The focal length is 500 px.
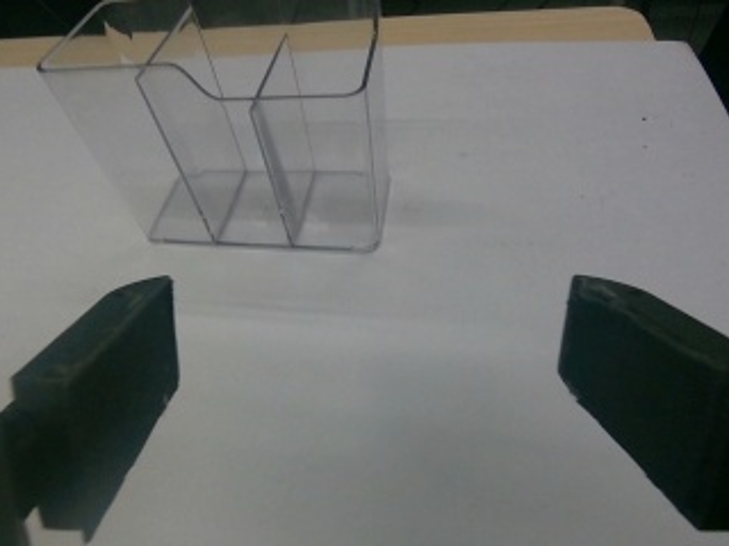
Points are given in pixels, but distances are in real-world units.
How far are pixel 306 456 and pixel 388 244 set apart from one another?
0.108 m

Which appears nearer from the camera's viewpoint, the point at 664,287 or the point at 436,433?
the point at 436,433

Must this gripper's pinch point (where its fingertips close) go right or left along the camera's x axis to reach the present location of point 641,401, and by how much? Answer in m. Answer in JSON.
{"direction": "right", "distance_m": 0.043}

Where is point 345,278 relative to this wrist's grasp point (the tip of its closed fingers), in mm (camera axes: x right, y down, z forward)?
(-9, -4, 122)

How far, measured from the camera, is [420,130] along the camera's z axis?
0.978 feet

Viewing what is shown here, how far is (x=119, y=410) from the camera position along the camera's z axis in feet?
0.234

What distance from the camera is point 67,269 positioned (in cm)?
25.3

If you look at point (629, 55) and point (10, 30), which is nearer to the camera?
point (629, 55)

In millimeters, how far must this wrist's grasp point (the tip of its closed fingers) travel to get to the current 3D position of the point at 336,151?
100

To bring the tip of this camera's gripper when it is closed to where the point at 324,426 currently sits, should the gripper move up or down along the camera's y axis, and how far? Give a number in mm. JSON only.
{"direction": "down", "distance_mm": 53}

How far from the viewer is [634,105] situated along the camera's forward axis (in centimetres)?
29.4

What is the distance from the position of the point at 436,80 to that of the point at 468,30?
4.50 inches

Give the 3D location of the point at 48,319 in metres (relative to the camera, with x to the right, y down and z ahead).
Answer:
(-0.157, 0.023, 0.233)

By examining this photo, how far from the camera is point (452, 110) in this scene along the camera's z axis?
30.8 cm

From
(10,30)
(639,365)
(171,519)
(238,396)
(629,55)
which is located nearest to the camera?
(639,365)

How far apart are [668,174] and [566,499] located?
17.5 centimetres

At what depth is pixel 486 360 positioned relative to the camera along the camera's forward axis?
0.203 metres

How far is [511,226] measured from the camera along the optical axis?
246 mm

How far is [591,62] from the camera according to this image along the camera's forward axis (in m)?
0.326

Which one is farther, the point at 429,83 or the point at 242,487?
the point at 429,83

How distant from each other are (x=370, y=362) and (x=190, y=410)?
0.076 metres

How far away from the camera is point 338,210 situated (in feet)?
0.736

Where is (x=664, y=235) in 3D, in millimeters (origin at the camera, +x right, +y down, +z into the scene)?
(135, -17, 235)

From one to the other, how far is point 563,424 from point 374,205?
115 mm

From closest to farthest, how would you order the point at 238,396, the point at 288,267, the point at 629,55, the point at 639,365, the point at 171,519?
the point at 639,365
the point at 171,519
the point at 238,396
the point at 288,267
the point at 629,55

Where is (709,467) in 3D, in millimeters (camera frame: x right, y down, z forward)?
(45, 26, 69)

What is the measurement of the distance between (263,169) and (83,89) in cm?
7.6
